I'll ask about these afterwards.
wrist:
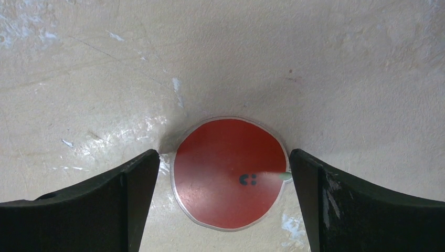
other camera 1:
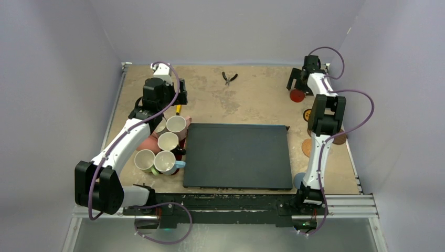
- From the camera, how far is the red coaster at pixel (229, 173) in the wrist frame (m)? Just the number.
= 0.155
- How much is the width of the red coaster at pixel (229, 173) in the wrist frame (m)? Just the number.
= 0.076
